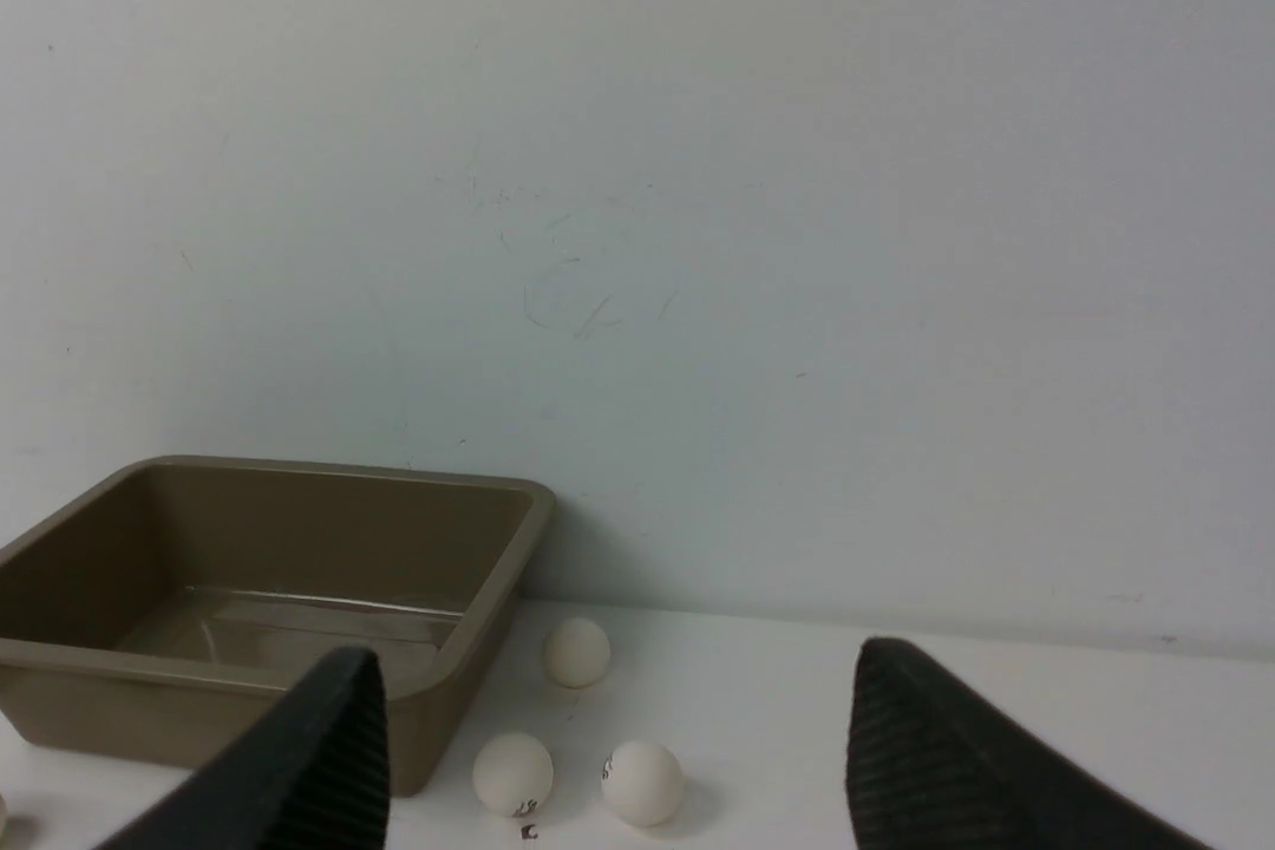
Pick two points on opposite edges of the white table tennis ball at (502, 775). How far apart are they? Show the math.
Physical size ≈ 3.9 cm
Edges: (472, 775), (553, 775)
Size in pixels = 553 − 472 = 81 px
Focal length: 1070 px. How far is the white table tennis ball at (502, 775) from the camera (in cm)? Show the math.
Depth = focal length × physical size ÷ size in pixels = 1070 × 3.9 ÷ 81 = 51.5 cm
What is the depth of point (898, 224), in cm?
57.2
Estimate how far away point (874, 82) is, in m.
0.546
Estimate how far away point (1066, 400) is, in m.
0.592
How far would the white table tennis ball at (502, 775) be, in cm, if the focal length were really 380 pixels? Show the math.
Depth = focal length × physical size ÷ size in pixels = 380 × 3.9 ÷ 81 = 18.3 cm
